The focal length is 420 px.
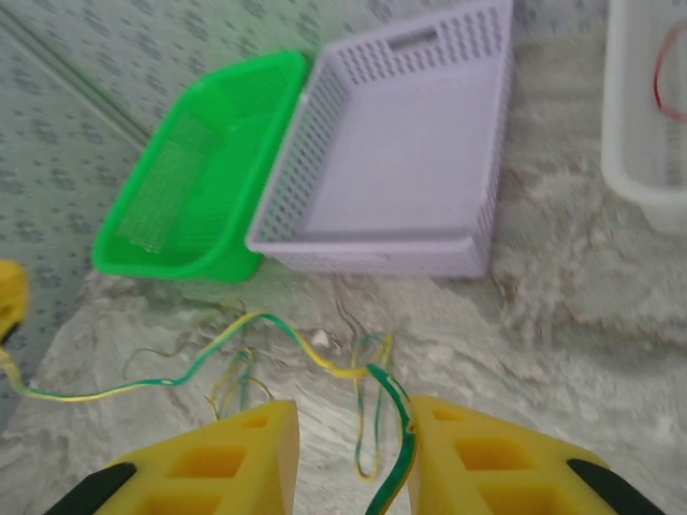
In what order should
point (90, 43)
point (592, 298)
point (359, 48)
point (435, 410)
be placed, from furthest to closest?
1. point (90, 43)
2. point (359, 48)
3. point (592, 298)
4. point (435, 410)

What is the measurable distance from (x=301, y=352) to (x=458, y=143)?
1.002 feet

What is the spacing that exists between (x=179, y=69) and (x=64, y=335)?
19.52 inches

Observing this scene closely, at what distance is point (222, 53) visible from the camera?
68.5cm

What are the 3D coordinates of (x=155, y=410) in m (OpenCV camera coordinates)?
(-0.235, 0.189, 0.515)

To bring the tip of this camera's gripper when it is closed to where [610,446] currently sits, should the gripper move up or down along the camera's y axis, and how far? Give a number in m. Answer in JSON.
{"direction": "down", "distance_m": 0.101}

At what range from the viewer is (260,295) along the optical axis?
1.737 ft

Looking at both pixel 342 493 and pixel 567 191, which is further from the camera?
pixel 567 191

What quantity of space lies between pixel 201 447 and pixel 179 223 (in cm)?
65.7

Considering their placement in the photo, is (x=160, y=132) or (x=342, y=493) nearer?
(x=342, y=493)

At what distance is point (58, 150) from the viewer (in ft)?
2.54

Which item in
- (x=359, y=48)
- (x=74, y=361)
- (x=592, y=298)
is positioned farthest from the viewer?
(x=74, y=361)

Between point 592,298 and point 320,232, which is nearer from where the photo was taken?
point 592,298

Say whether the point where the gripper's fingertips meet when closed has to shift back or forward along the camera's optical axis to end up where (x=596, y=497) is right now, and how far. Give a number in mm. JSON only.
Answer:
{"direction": "back", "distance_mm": 39}

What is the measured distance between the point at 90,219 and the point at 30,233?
0.11m

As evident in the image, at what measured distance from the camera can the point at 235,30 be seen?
642mm

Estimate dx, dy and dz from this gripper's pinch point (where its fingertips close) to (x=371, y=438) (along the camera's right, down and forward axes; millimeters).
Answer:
(23, 128, 286)

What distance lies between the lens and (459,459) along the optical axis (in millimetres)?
64

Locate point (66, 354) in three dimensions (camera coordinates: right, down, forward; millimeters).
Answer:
(-443, 153, 659)

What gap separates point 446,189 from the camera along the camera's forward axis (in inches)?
18.68

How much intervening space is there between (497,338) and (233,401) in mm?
291

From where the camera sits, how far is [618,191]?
280 millimetres

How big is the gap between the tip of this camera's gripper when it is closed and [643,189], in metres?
0.28

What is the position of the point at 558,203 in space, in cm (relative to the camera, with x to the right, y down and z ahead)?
(20.9, -5.4, 40.8)

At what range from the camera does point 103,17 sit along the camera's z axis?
67.4 cm

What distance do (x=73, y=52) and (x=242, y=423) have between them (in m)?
0.92

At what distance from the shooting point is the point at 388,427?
14.85 inches
